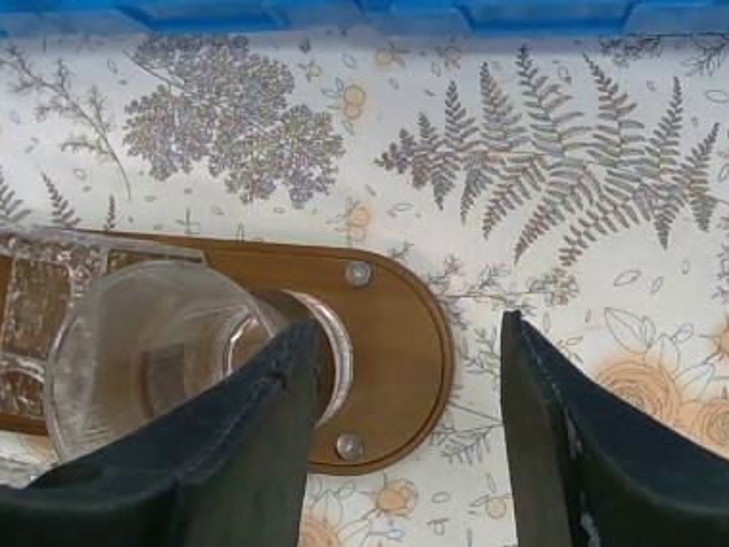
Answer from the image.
In this image, which is closer: the point at column 603, row 394 or the point at column 162, row 29?
(A) the point at column 162, row 29
(B) the point at column 603, row 394
(B)
Find the distance between the point at column 258, row 275 and the camera.
(A) 0.073 metres
(B) 0.159 metres
(C) 0.350 metres
(C)
need distance the point at column 62, row 354 to the point at column 54, row 75
(A) 0.148 metres
(B) 0.220 metres
(B)
whats closer to the camera the point at column 62, row 354 or the point at column 54, row 75
(A) the point at column 62, row 354
(B) the point at column 54, row 75
(A)
What's the distance from my viewpoint to the point at column 555, row 515?
(A) 0.166 metres
(B) 0.027 metres
(C) 0.091 metres
(D) 0.050 metres
(C)
camera to the point at column 371, row 509 distance pls
(A) 0.360 metres
(B) 0.103 metres
(C) 0.192 metres
(D) 0.676 metres
(A)
Determine the distance from the point at column 162, row 29 to the point at column 555, row 515.
(A) 0.236 metres
(B) 0.335 metres
(C) 0.475 metres
(D) 0.166 metres
(B)
